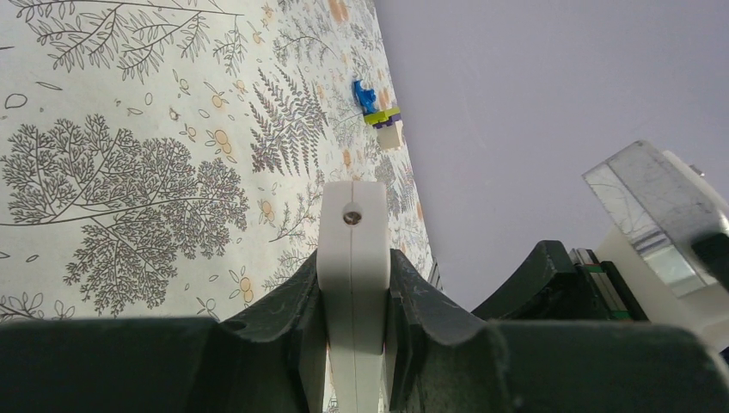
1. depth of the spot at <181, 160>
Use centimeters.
20.5 cm
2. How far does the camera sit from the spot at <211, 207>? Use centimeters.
22.0 cm
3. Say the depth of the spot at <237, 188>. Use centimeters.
24.5 cm
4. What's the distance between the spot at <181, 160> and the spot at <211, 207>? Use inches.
1.3 in
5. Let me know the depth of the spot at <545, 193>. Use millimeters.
724 mm
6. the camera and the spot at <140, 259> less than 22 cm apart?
yep
